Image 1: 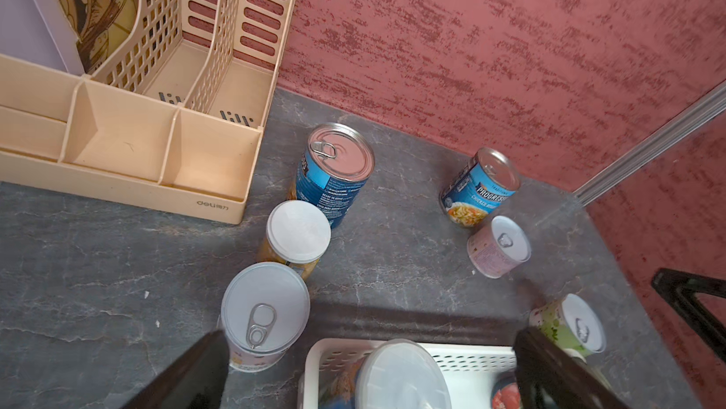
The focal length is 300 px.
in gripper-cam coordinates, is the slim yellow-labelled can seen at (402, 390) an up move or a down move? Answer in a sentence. In the camera picture, the vertical way to aim at the slim yellow-labelled can seen at (402, 390) is down.
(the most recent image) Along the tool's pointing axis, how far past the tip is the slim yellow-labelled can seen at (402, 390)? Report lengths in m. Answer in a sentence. The axial distance from the jaws to the slim yellow-labelled can seen at (402, 390) is 0.049 metres.
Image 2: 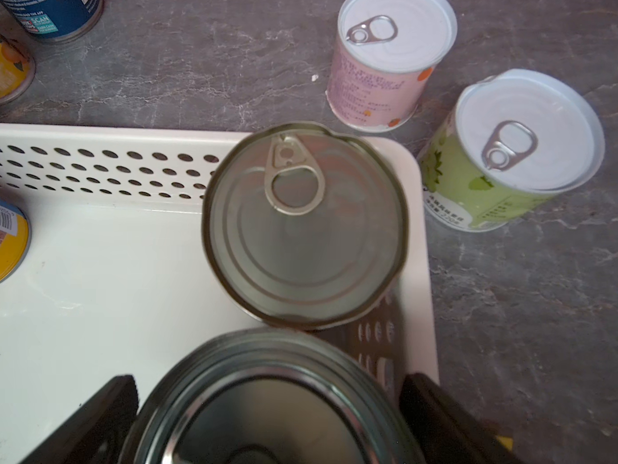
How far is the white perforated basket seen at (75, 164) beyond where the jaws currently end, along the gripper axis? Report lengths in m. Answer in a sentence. Counting only the direction the gripper points, the white perforated basket seen at (75, 164) is ahead of the jaw tips by 0.117 metres.
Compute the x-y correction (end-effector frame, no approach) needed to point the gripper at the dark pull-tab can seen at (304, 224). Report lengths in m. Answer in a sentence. Aligning the claw with the dark pull-tab can seen at (304, 224) in the tool frame takes 0.013 metres right and 0.039 metres up.
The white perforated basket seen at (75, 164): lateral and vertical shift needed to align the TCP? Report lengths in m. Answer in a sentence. Before approaching the white perforated basket seen at (75, 164), the arm must first move 0.118 metres left and 0.035 metres up.
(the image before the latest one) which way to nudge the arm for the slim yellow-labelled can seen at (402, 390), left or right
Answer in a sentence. The lateral correction needed for the slim yellow-labelled can seen at (402, 390) is to the right.
